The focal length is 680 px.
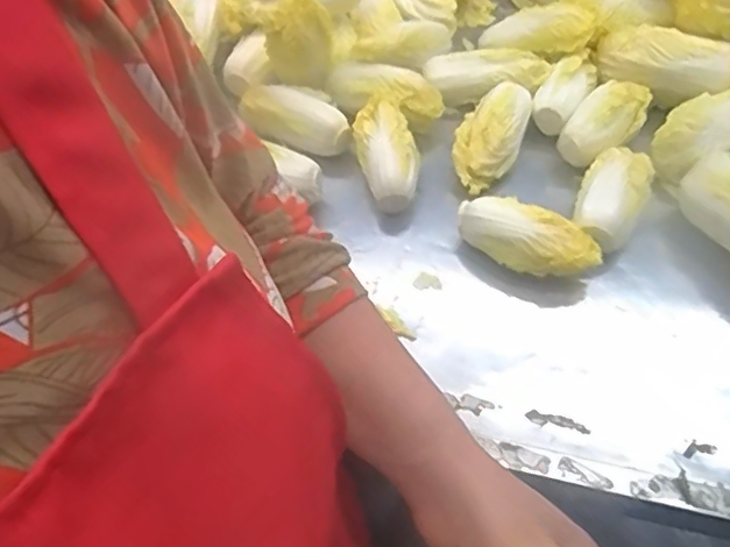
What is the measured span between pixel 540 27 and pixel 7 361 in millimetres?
623

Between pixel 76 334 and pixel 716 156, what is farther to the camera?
pixel 716 156

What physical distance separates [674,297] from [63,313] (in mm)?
498

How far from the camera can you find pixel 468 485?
1.078 feet

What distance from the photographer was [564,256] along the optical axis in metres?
0.54

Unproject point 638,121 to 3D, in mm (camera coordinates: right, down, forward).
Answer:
(261, -145, 640)

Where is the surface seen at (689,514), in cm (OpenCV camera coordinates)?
(20.8, 15.5, 42.4)

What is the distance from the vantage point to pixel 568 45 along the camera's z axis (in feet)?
2.17

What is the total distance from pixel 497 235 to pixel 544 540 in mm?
290

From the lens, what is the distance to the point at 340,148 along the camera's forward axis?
2.177 ft

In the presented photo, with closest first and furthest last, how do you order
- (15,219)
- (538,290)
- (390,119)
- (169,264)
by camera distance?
(15,219), (169,264), (538,290), (390,119)

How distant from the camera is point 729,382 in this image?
20.05 inches

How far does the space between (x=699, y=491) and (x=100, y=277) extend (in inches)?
15.43

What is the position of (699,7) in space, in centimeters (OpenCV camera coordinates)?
(32.2, -25.6, 64.5)

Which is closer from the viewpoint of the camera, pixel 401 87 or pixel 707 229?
pixel 707 229

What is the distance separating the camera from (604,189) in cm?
57.1

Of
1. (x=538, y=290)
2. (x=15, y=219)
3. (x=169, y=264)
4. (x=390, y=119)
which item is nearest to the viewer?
(x=15, y=219)

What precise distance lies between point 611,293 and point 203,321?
1.401 feet

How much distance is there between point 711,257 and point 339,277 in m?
0.38

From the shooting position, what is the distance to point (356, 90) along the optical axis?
65.3cm

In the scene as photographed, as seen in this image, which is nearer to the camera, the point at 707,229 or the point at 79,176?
the point at 79,176

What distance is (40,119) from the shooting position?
18.3cm

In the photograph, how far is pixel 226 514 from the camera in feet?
0.71
